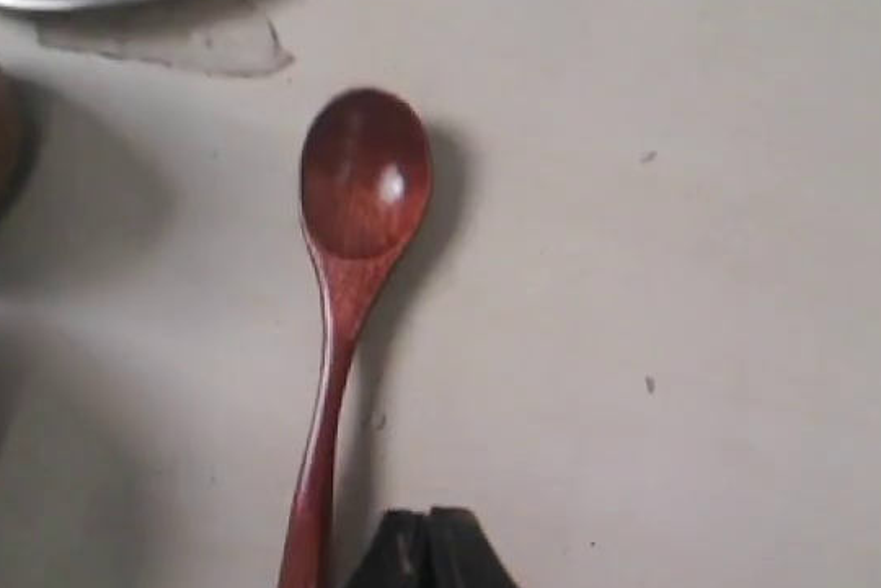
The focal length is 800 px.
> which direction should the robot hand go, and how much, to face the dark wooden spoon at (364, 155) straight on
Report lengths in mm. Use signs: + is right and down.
(-17, -45)
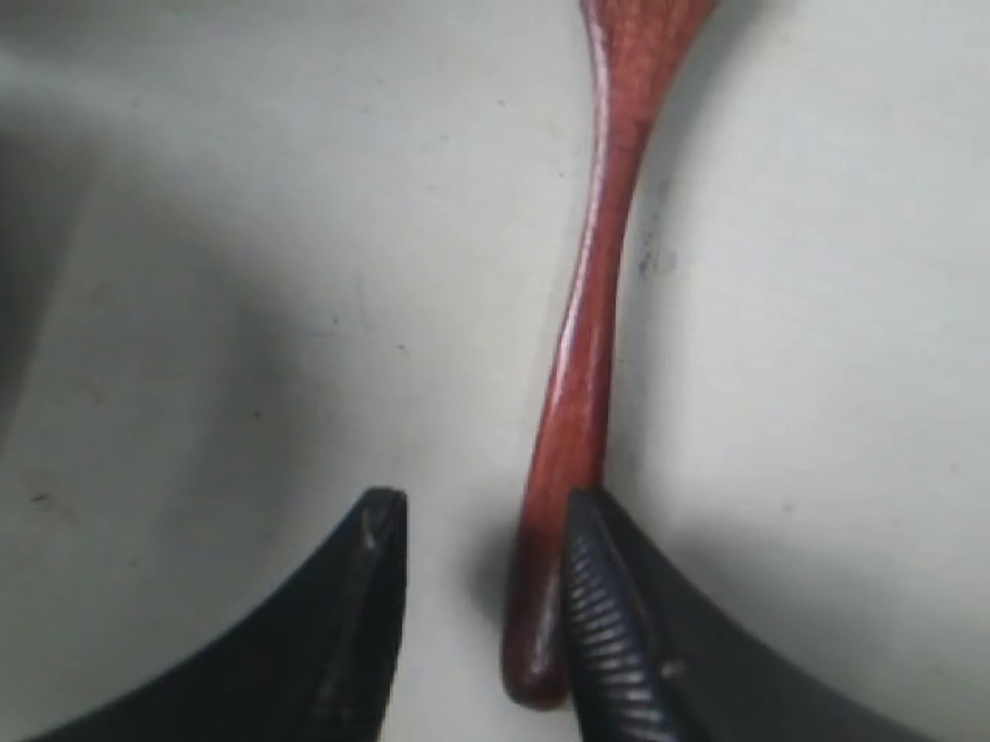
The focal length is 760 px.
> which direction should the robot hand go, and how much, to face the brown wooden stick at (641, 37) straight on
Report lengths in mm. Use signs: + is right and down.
(25, -74)
